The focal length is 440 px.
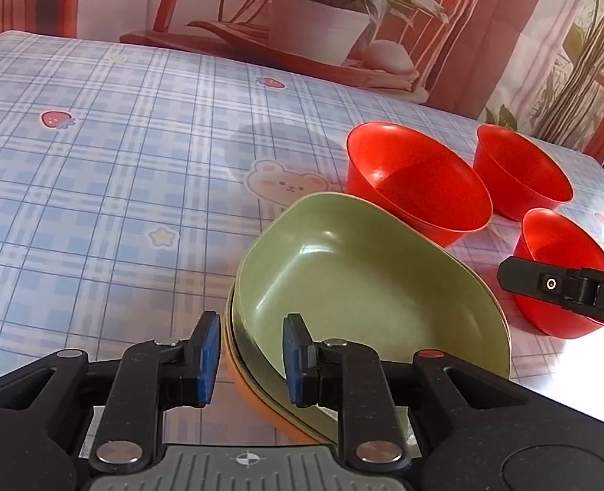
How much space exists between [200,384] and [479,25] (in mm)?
661

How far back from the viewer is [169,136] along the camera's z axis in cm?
31.9

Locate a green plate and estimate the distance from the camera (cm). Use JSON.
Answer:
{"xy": [366, 285], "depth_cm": 22.2}

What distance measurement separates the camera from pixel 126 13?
1.561 feet

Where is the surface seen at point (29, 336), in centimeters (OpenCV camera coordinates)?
(-12.9, 4.6, 17.9)

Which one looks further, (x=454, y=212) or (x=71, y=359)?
(x=454, y=212)

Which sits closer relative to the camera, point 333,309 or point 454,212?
point 333,309

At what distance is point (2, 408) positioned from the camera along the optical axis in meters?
0.06

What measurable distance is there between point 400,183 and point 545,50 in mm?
499

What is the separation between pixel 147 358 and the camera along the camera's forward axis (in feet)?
0.29

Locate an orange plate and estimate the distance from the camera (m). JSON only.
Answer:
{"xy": [257, 394], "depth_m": 0.148}

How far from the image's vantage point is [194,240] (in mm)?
257

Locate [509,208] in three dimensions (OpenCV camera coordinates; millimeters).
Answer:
(190, -31, 369)

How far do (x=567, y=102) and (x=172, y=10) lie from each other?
68.9 centimetres

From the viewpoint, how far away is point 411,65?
608mm

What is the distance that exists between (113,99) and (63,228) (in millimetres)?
154

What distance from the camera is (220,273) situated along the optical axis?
247 millimetres

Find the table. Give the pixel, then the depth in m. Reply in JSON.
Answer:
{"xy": [20, 197], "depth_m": 0.231}

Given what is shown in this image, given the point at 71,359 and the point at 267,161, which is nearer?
the point at 71,359

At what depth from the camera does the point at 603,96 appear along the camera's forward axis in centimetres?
66.9
